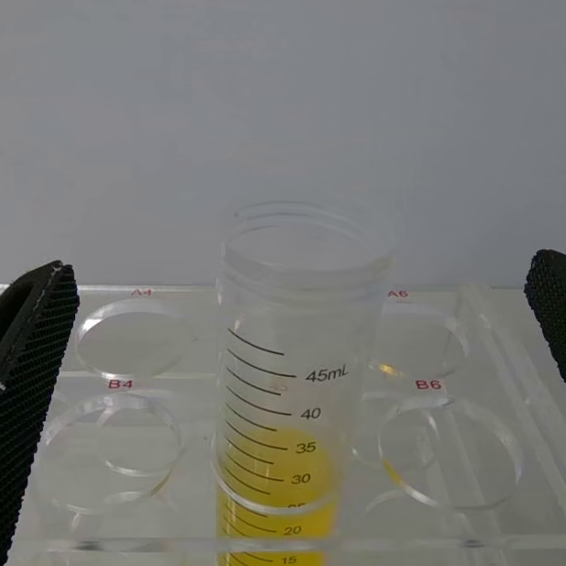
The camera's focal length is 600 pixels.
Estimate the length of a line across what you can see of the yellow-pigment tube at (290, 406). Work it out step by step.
Physical size: about 2.6 cm
Endpoints: (220, 391), (355, 421)
Size in pixels = sqrt((355 - 220)^2 + (421 - 391)^2) = 138 px
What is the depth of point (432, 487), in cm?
19.8
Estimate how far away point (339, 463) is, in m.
0.12
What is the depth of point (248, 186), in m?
0.26
